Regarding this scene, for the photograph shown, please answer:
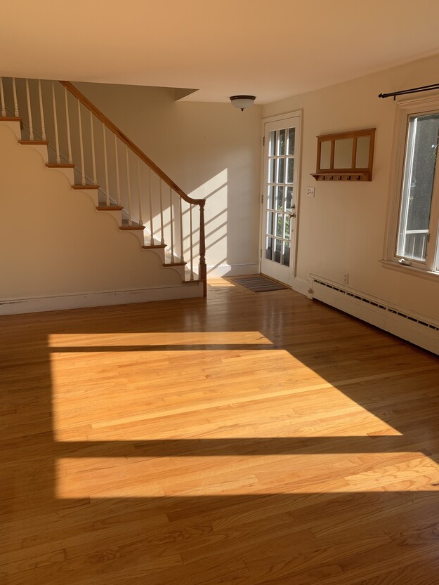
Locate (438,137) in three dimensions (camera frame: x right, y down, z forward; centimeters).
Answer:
(179, -127, 394)

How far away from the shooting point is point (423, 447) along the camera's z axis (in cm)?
278

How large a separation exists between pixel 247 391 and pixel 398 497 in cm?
134

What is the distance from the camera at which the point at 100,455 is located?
270 cm

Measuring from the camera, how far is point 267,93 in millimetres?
5757

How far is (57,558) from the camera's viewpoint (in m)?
1.98

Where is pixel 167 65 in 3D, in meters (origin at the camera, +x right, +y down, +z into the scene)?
(-0.46, -2.00, 4.24)

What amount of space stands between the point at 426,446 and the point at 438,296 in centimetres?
163

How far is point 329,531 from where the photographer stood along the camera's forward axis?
7.03 ft

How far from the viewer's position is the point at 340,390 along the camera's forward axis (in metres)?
3.49

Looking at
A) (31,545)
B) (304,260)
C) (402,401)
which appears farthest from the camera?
(304,260)

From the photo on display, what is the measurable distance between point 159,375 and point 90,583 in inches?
77.0

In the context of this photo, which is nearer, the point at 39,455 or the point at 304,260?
the point at 39,455

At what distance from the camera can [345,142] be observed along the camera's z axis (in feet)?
16.7

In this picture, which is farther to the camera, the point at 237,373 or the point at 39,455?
the point at 237,373

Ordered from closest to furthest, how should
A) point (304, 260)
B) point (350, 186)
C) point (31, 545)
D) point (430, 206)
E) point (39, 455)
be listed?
1. point (31, 545)
2. point (39, 455)
3. point (430, 206)
4. point (350, 186)
5. point (304, 260)

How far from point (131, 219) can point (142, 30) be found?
2.99 metres

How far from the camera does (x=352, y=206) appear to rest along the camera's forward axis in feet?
16.7

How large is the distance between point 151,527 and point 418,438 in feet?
5.46

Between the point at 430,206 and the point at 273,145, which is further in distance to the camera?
the point at 273,145

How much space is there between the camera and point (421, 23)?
3017mm

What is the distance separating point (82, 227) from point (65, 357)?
6.05 ft

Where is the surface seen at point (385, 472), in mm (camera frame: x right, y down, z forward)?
(880, 954, 2549)
